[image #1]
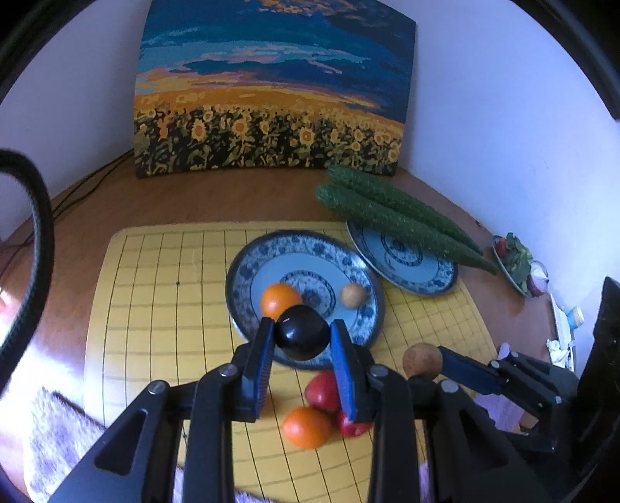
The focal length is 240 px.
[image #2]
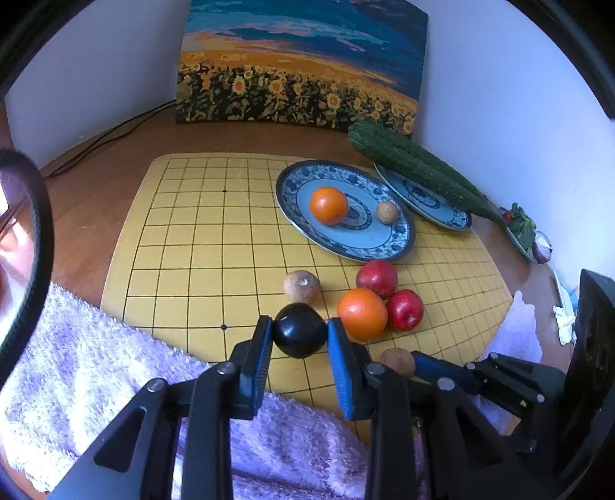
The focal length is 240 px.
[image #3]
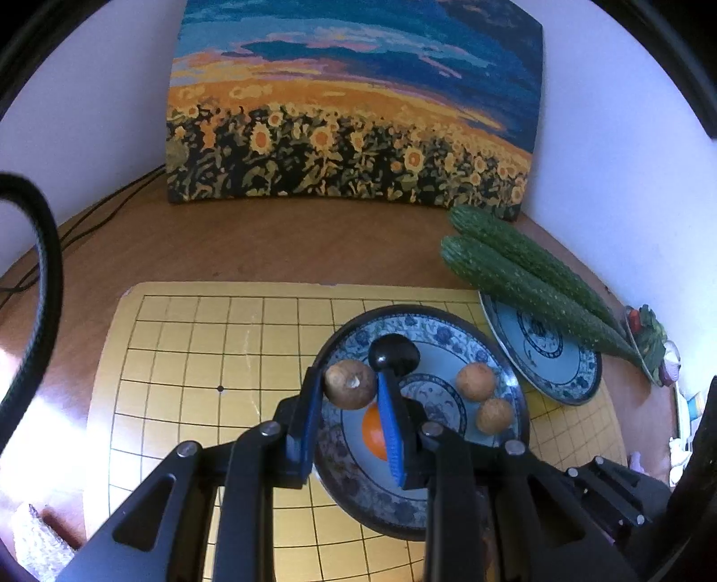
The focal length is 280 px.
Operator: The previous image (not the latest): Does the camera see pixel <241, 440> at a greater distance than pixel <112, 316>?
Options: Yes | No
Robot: No
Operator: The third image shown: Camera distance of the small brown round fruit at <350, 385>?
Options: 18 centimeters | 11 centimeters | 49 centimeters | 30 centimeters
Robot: 11 centimeters
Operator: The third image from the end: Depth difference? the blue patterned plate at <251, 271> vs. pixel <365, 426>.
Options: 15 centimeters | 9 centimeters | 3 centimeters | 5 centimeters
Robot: 9 centimeters
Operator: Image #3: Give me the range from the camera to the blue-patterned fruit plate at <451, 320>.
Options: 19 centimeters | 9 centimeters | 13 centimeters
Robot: 19 centimeters
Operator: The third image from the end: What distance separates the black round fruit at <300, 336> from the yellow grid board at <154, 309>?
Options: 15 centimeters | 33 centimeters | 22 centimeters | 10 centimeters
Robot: 15 centimeters
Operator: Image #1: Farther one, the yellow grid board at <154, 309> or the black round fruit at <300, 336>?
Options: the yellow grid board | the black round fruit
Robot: the yellow grid board
